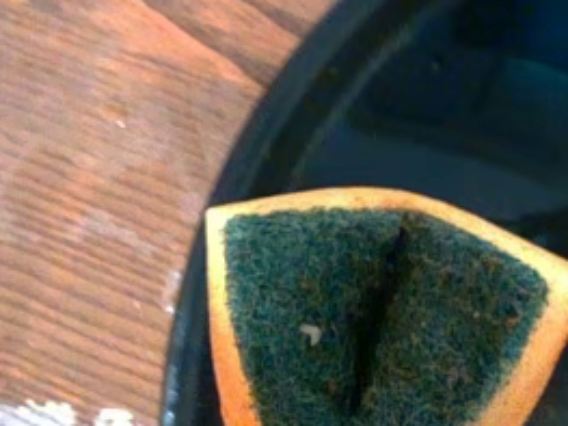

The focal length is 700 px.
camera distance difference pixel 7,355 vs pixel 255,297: 10.4 cm
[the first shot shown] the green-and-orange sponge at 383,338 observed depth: 9.6 cm
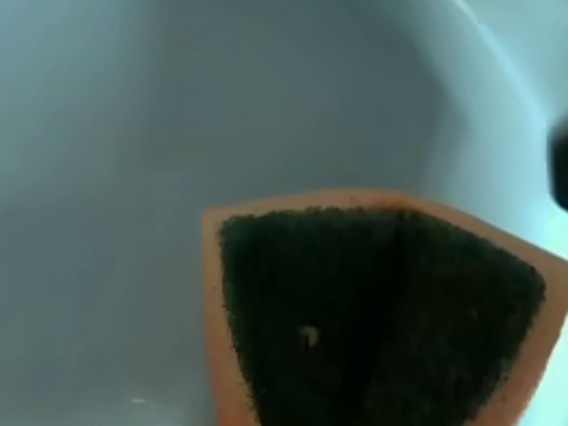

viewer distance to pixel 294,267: 9.6 cm
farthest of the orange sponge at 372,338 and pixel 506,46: Pixel 506,46
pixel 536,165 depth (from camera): 14.8 cm
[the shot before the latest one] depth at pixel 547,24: 21.2 cm
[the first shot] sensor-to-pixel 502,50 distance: 21.1 cm
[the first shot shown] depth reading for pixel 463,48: 21.1 cm
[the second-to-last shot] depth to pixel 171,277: 20.6 cm
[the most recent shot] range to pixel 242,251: 9.7 cm
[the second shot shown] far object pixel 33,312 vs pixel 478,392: Pixel 33,312
